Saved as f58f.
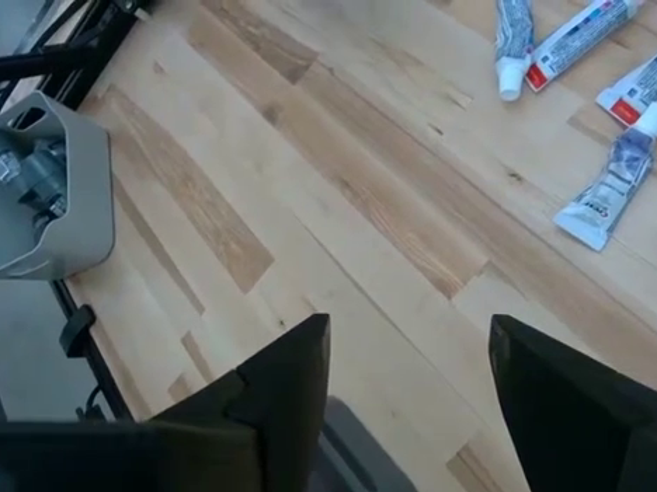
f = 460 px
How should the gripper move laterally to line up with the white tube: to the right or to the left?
Right.
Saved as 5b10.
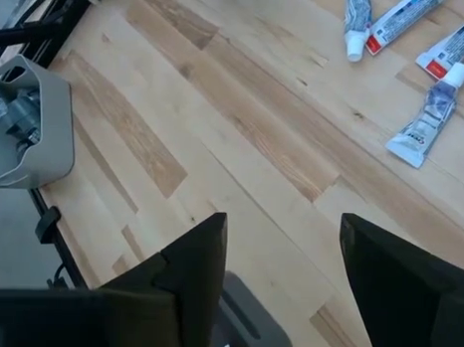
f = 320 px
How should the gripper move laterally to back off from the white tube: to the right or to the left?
Left.
